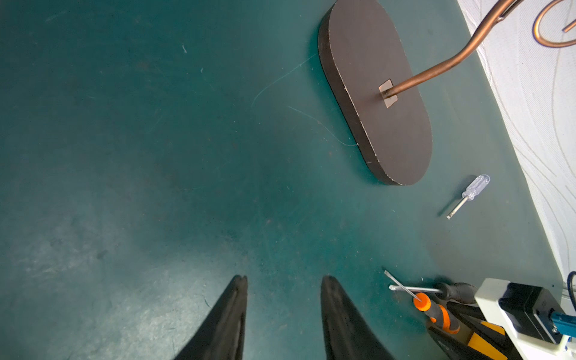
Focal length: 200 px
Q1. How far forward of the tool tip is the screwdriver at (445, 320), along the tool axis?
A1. 3.6 inches ahead.

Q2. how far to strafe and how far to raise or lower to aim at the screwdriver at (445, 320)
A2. 8.2 inches to the right and 7.4 inches down in the tool frame.

